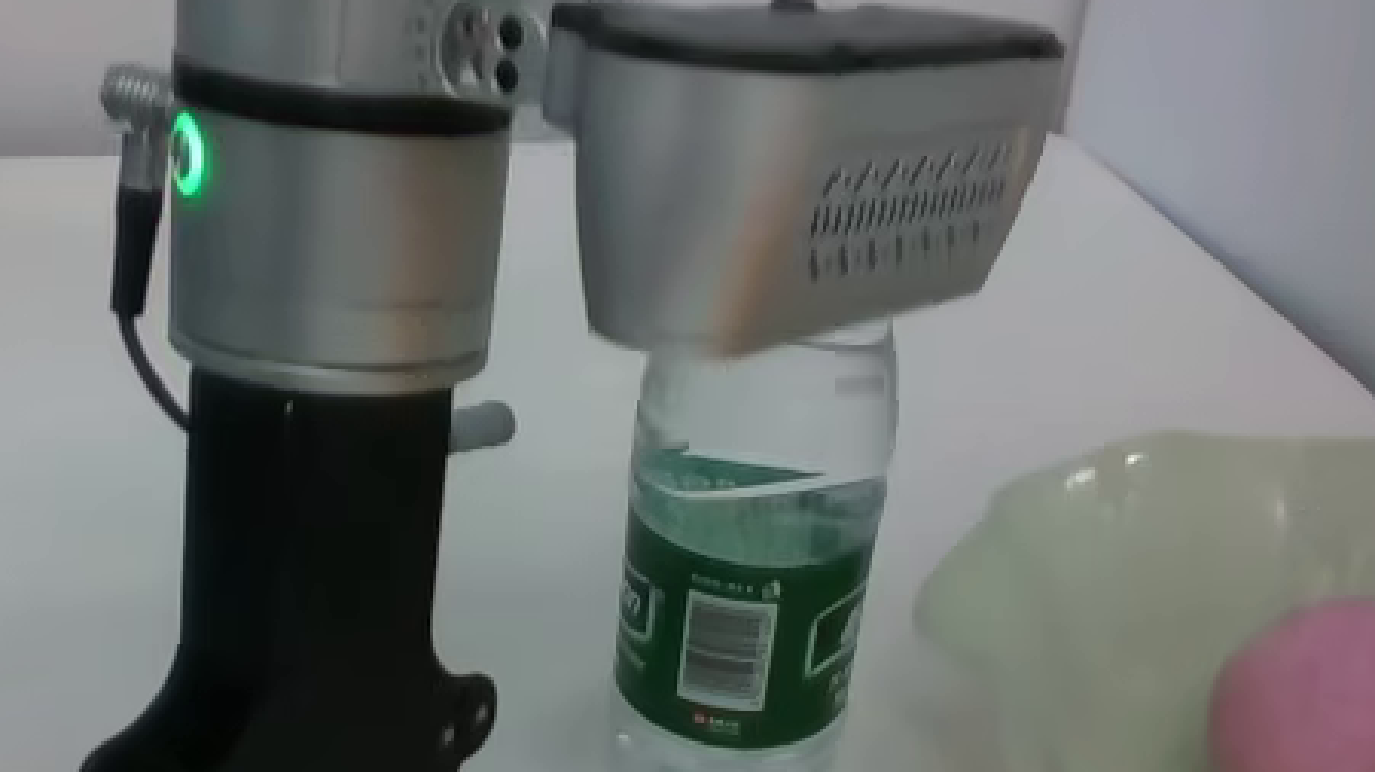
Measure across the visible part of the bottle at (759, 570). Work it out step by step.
Real size ≈ 5.5 cm
Endpoints: (627, 559), (863, 580)
Size in pixels = √((863 - 627)² + (580 - 559)²) = 237 px
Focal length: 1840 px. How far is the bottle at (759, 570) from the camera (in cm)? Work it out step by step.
Distance from the camera = focal length · real size / size in pixels = 1840 · 5.5 / 237 = 42.7 cm
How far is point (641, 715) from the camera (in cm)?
45.7
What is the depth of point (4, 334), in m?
0.680
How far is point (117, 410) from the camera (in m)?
0.635
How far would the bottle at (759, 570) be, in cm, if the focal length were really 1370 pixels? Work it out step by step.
Distance from the camera = focal length · real size / size in pixels = 1370 · 5.5 / 237 = 31.8 cm
